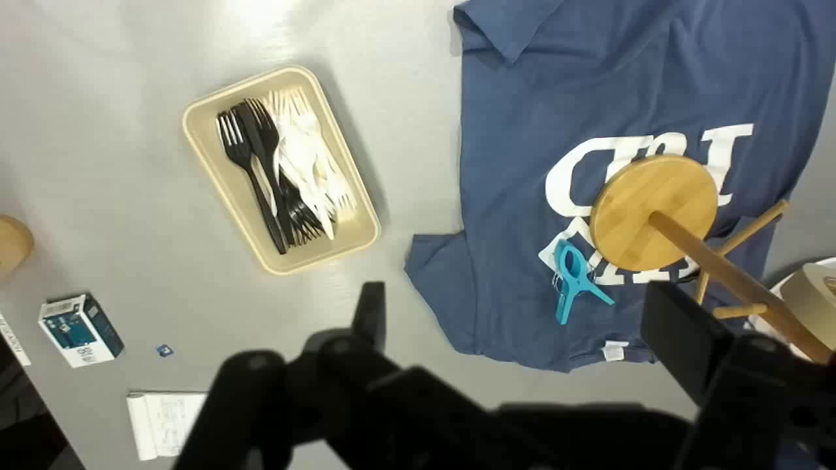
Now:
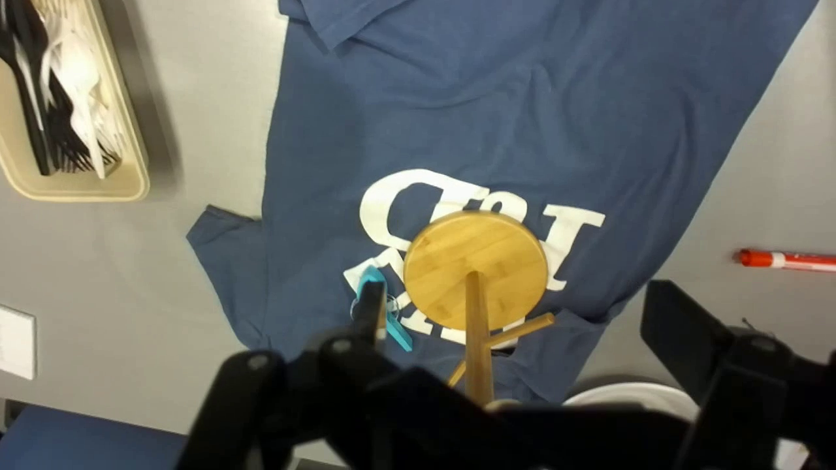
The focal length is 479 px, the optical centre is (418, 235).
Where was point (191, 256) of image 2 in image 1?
[408, 285]
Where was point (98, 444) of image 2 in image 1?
out of view
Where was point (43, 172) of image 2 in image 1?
[281, 251]
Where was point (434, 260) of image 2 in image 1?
[618, 213]
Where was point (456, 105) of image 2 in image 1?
[611, 74]
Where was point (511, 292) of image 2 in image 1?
[689, 218]
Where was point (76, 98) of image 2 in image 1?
[300, 181]
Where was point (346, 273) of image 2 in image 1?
[541, 253]
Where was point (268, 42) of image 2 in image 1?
[448, 76]
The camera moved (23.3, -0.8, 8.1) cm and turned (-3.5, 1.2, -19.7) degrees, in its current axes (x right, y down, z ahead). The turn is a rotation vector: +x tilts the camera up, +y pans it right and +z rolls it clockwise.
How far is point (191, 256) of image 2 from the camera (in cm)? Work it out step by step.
Match in image 1: (408, 285)
Lens distortion: small
With the camera's turn undone = (408, 285) rotated by (3.5, -1.2, 19.7) degrees = (387, 248)
Disparity in x = 387 - 191 = 196 px
Pixels from centre = 387 - 418 = -31 px
Depth = (focal length * move right - pixels from centre * move ahead) / disparity = (479 * 23.3 - (-31) * 8.1) / 196 = (11160.7 - (-251.1)) / 196 = 11411.8 / 196 = 58.2 cm
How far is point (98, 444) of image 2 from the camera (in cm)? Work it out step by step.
Match in image 1: out of view, so can't triangulate
Depth ~ 93.5 cm
